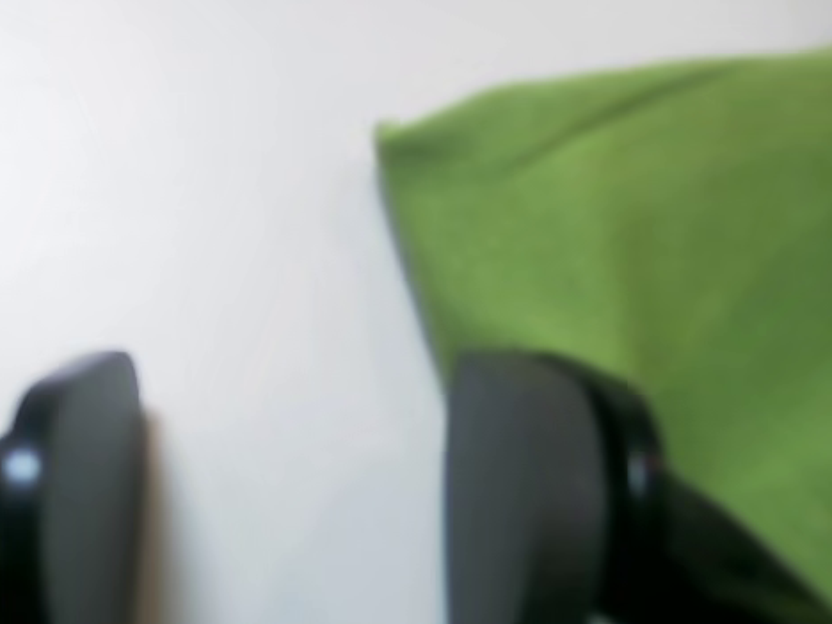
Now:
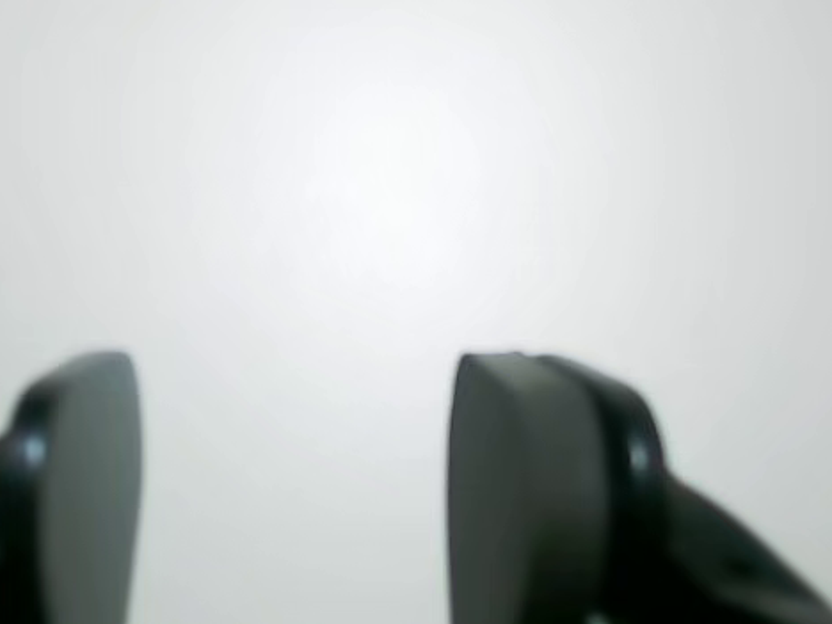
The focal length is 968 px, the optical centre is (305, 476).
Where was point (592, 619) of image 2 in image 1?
on the gripper
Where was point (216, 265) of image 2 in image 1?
out of view
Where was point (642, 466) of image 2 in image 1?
on the gripper
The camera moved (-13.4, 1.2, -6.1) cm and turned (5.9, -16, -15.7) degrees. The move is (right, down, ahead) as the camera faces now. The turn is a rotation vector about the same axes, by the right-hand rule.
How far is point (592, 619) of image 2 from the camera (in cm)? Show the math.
In image 1: it moves with the camera, so can't triangulate
Estimated depth ~ 8.5 cm
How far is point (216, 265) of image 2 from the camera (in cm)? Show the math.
In image 1: out of view, so can't triangulate
Estimated depth ~ 20.3 cm
